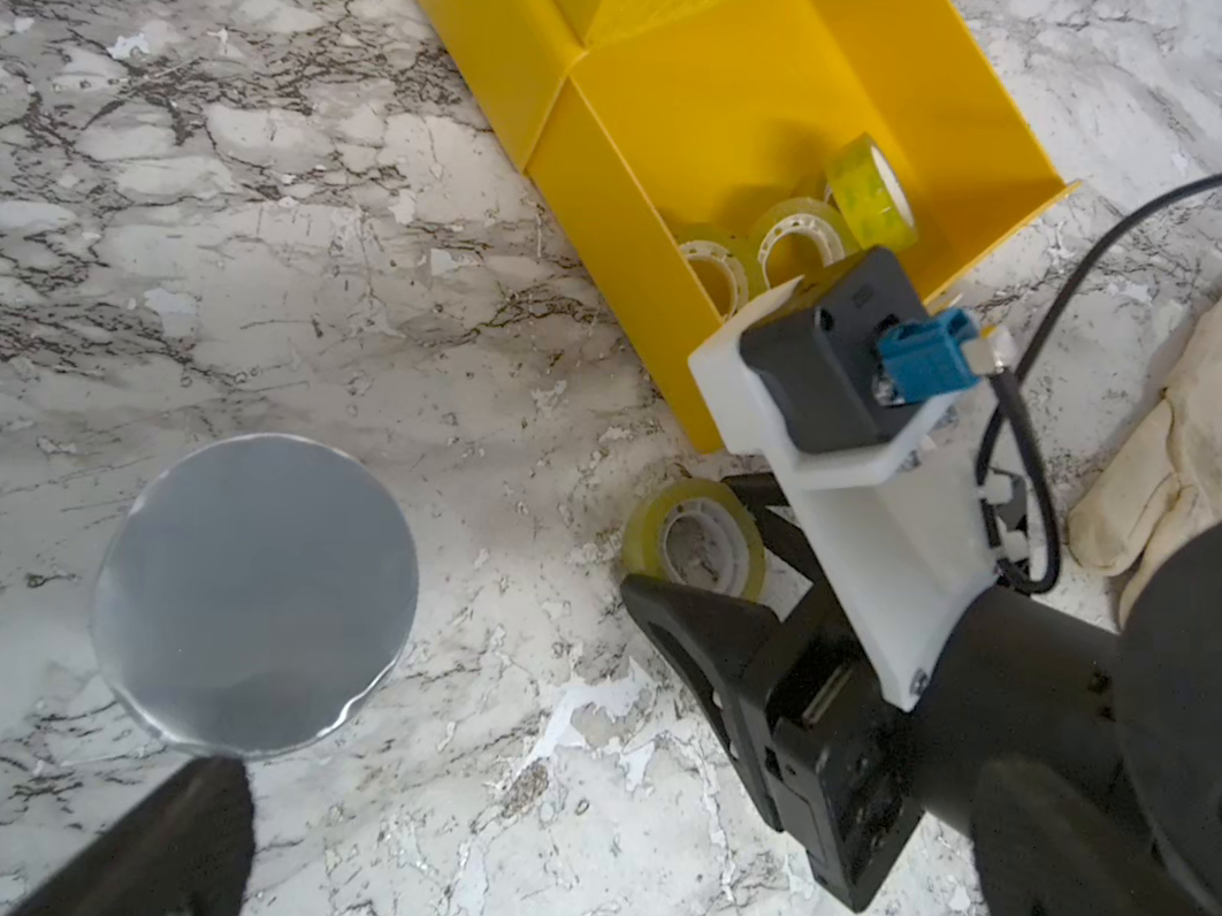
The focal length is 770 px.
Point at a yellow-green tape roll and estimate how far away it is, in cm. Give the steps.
Pixel: (688, 535)
Opposite edges: (630, 517), (761, 547)
Apparent size = √((761 - 630)² + (547 - 517)²) = 134 px
Real size ≈ 4.6 cm
Depth = focal length × real size / apparent size = 770 × 4.6 / 134 = 26.4 cm
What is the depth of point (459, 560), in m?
0.256
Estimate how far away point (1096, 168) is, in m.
0.436
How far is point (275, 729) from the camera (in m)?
0.155
